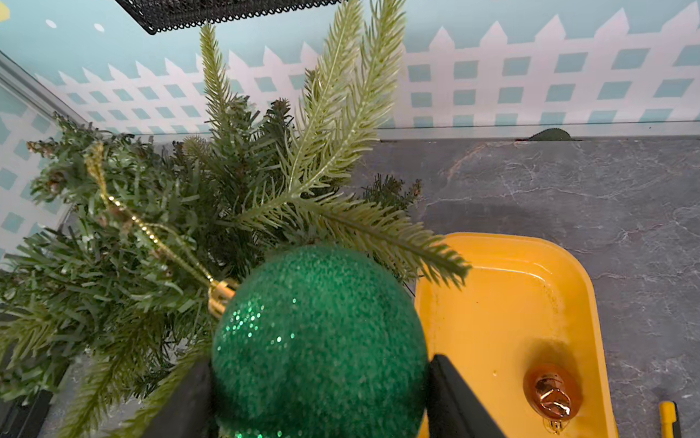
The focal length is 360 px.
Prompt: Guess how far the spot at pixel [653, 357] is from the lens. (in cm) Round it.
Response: It's roughly 40 cm from the lens.

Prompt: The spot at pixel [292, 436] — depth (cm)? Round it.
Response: Estimated at 8 cm.

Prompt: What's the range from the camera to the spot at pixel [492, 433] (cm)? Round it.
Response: Roughly 7 cm from the viewpoint.

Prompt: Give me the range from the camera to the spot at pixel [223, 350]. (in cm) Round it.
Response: Somewhere near 9 cm.

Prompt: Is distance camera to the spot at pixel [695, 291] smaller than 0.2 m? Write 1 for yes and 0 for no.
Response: 0

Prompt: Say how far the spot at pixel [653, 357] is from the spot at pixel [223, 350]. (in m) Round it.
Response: It's about 0.47 m.

